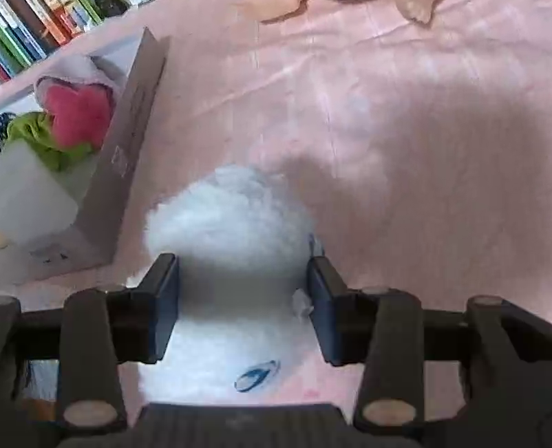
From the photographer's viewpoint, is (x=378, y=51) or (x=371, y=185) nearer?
(x=371, y=185)

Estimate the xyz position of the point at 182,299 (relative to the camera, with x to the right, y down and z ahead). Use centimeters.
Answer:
(-2.5, 2.1, 13.7)

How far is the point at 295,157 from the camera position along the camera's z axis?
28.2 cm

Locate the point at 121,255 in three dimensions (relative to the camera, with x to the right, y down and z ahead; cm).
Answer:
(-8.9, 2.0, 29.1)

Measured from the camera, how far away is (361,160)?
259 millimetres

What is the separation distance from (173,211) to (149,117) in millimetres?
244

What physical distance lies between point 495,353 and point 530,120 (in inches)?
7.44

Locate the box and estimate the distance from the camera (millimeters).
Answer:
[131, 132], 345 millimeters

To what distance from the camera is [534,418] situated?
0.186ft

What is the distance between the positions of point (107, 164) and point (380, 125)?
167mm

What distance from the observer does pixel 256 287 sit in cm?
13.7

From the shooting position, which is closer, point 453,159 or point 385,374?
point 385,374

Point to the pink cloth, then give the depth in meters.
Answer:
[489,187], 0.216 meters

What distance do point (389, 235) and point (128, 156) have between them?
0.626 feet

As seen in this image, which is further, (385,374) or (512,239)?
(512,239)

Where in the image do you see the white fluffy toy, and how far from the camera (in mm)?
(228,228), 140 mm

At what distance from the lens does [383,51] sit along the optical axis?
300 mm

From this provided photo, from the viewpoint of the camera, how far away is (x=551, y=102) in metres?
0.224

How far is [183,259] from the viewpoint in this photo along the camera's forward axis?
138 mm

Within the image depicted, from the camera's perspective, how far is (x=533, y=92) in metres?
0.233
